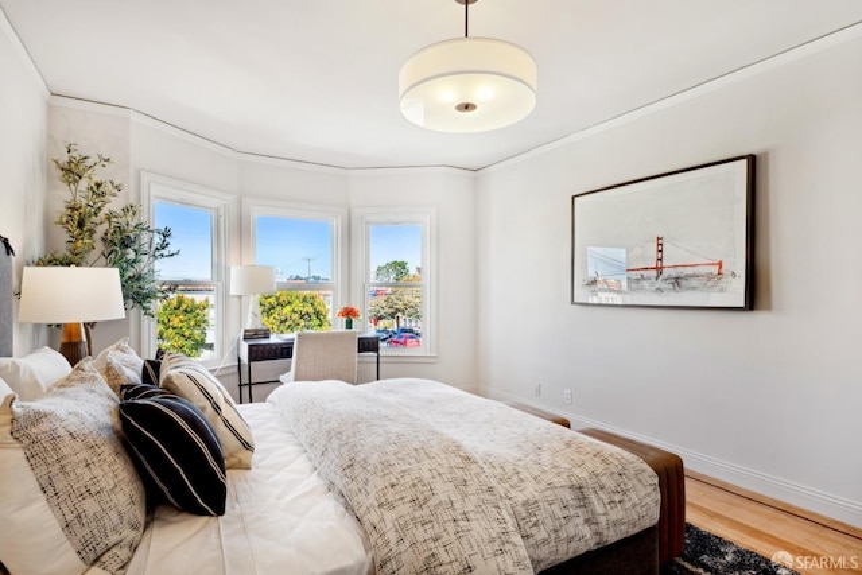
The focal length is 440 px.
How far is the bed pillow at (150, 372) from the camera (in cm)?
184.4
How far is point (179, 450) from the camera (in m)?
1.187
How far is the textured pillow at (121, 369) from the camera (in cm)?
169.6
